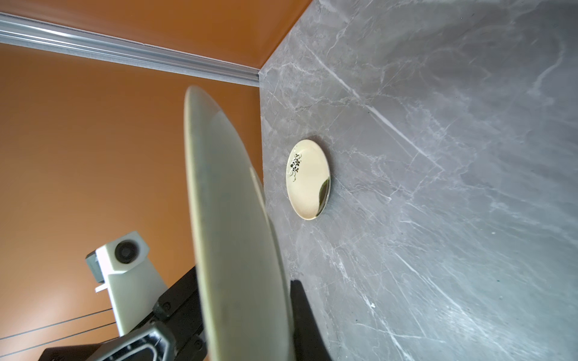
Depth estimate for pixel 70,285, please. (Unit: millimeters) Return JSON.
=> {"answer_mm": 488}
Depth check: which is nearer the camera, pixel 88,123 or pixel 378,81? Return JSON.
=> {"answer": "pixel 378,81"}
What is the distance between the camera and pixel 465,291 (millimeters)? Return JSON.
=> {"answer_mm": 201}
